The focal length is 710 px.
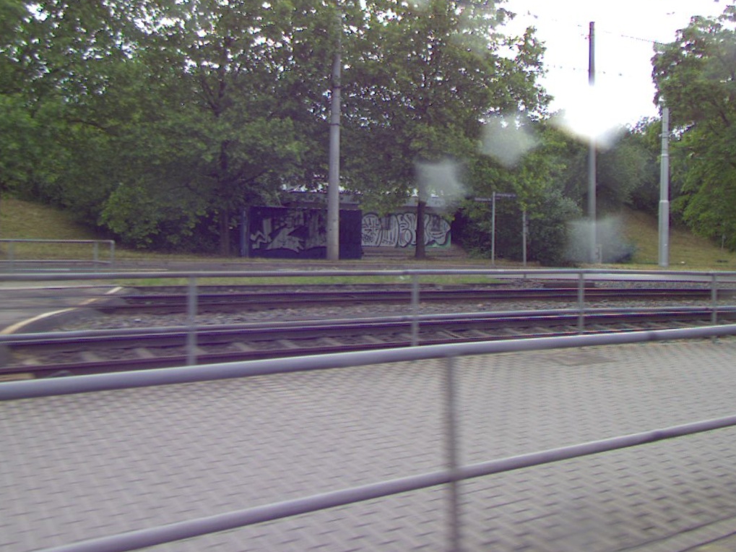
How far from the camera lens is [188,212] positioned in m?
34.3

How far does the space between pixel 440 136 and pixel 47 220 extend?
2440 centimetres

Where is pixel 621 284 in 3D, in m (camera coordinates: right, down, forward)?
(6.98, 0.19, 20.42)

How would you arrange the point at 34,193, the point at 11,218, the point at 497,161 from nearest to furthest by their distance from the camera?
1. the point at 497,161
2. the point at 11,218
3. the point at 34,193

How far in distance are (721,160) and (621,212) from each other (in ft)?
74.6

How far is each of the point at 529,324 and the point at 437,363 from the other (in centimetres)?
503

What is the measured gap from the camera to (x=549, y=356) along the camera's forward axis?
7726mm

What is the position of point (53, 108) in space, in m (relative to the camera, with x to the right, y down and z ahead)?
(-10.61, -5.43, 22.96)

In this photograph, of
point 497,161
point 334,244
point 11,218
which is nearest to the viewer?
point 334,244

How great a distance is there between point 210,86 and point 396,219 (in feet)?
60.7

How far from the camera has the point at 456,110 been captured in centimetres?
3352

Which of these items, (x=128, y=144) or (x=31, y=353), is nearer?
(x=31, y=353)

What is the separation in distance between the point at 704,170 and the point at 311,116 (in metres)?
22.7

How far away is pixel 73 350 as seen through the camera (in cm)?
800

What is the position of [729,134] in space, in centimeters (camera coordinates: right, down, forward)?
(1936, -738, 3959)

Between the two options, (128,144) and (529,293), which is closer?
(529,293)

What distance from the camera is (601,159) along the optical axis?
152ft

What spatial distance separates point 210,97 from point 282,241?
25.8ft

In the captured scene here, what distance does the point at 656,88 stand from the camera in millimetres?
43171

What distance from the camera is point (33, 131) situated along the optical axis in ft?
77.3

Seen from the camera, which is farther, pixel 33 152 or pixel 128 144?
pixel 128 144

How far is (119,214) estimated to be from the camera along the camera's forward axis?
114 feet

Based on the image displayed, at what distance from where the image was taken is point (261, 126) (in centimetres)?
2624
